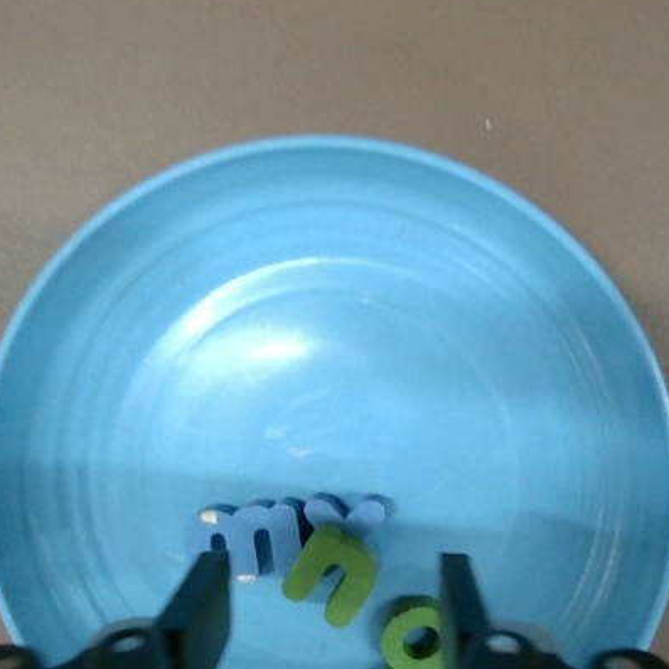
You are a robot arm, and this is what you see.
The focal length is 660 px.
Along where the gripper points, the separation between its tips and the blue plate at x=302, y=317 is 1.6 inches.
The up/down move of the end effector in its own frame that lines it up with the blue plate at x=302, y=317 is 2.9 inches up.
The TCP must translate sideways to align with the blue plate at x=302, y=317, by 0.4 inches to the left.
